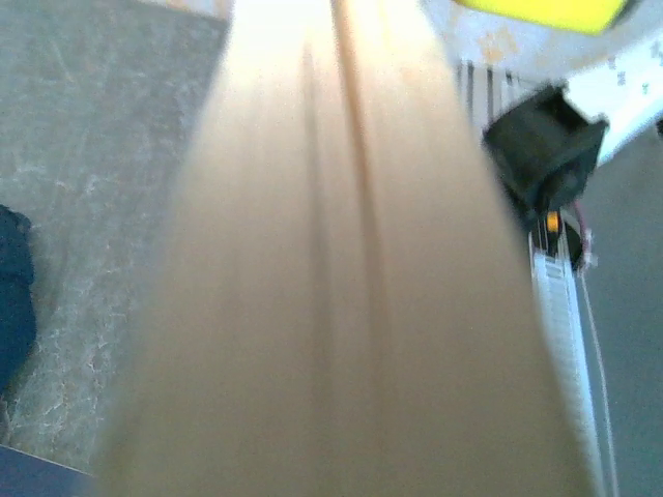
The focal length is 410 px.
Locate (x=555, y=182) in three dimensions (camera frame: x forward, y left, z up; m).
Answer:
(0.319, -0.181, 0.053)

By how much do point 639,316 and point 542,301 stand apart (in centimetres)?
10.5

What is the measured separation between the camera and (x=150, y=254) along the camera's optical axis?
375 mm

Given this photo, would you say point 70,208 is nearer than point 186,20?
Yes

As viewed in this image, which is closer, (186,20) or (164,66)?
(164,66)

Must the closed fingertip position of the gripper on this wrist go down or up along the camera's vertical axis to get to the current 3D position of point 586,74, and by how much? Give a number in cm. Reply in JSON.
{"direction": "up", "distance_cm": 17.4}

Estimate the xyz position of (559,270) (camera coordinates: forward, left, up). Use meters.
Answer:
(0.418, -0.241, -0.022)

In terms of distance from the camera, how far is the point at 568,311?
392mm

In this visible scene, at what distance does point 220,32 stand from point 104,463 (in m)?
0.561

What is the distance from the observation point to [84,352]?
318 millimetres

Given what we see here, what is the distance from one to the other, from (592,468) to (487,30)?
545 mm

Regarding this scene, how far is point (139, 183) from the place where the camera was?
0.418m

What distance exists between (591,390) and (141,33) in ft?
2.244

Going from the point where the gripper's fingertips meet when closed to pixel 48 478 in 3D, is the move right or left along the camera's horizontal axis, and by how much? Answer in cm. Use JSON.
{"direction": "left", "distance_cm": 18.1}

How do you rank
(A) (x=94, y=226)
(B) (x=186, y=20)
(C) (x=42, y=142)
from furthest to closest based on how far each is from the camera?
1. (B) (x=186, y=20)
2. (C) (x=42, y=142)
3. (A) (x=94, y=226)

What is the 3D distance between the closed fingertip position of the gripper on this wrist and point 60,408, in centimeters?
29.1

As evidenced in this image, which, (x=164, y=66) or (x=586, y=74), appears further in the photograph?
(x=164, y=66)

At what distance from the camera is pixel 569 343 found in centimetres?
37.2

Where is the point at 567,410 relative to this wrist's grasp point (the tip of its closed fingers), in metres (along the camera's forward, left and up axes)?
(0.240, -0.198, -0.099)

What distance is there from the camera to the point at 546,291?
40.2 cm

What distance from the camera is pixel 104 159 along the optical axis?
43.0 centimetres

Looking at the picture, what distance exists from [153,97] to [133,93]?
0.026 metres

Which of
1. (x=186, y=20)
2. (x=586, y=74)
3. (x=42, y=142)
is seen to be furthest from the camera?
(x=186, y=20)

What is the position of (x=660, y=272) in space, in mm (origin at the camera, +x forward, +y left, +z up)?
(440, -364, -25)

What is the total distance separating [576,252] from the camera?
0.432 m

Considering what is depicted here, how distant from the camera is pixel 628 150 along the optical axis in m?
0.542

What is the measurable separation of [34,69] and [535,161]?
0.572m
